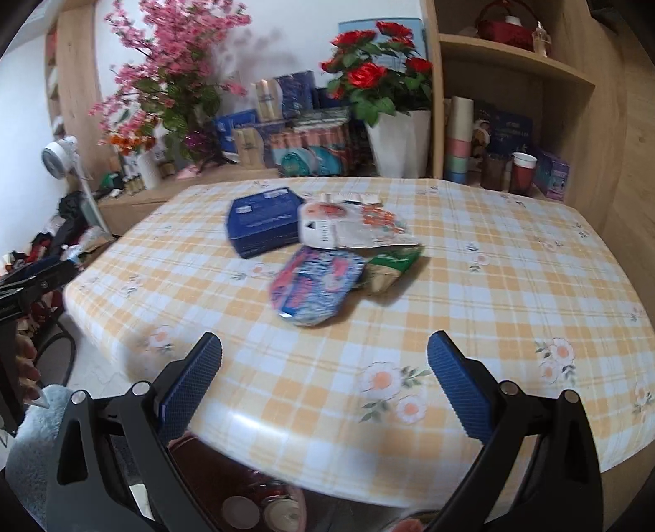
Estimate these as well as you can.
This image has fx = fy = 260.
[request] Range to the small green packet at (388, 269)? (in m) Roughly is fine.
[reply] 0.29 m, roughly.
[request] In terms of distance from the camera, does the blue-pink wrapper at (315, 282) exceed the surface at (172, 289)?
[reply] No
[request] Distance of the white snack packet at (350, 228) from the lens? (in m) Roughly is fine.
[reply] The camera is 0.36 m from the white snack packet at (350, 228).
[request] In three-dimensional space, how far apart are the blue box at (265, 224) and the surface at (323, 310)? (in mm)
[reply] It's about 185 mm.
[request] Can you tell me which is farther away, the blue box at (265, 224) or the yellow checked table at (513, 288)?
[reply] The blue box, it's more distant.
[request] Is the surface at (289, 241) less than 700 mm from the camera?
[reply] Yes
